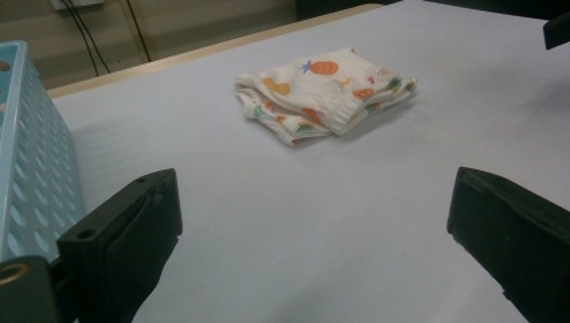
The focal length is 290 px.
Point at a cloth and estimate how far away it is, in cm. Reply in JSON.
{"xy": [311, 97], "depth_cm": 25.3}
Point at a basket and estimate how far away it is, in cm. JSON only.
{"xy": [42, 210], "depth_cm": 12.8}
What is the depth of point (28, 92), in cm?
18.3
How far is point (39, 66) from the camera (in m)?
1.117
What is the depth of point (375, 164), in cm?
22.2
